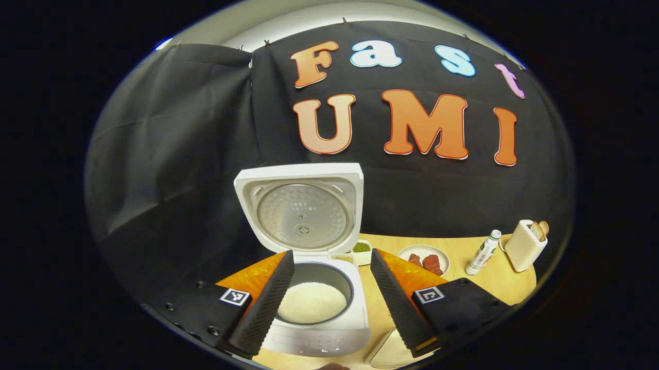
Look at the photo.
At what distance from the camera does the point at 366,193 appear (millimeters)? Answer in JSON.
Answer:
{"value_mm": 720}
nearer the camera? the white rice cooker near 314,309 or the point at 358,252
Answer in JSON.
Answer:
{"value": "white rice cooker near 314,309"}
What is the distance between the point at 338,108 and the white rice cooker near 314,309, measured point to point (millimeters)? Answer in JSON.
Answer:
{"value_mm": 810}
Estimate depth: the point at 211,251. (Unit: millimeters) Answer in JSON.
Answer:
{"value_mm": 594}
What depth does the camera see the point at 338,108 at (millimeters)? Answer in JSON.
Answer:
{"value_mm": 643}
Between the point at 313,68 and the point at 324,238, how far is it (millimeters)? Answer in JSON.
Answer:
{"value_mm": 847}
